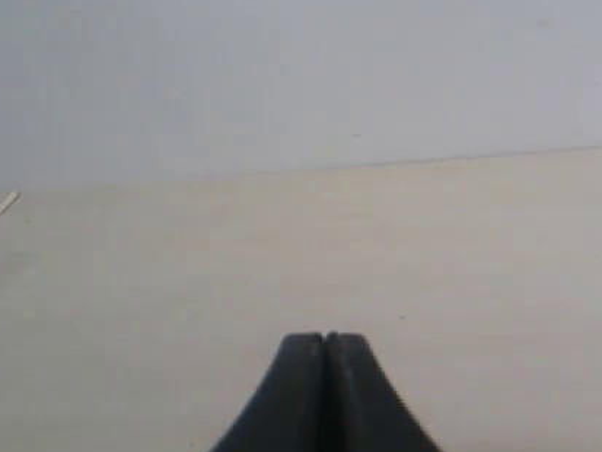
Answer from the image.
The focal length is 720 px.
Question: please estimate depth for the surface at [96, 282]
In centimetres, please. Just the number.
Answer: 56.2

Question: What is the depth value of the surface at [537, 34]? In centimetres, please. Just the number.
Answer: 60.9

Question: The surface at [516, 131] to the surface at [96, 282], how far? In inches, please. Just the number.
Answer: 15.3

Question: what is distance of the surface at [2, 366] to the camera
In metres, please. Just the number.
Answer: 0.486

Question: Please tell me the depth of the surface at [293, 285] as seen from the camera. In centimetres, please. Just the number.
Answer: 52.1

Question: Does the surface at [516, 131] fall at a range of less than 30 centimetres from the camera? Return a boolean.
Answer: false

